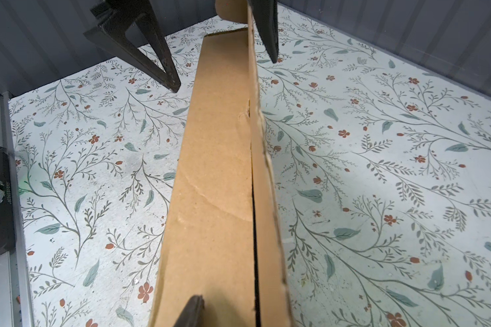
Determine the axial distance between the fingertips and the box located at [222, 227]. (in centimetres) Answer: Around 3.1 cm
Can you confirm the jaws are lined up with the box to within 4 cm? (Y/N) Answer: Y
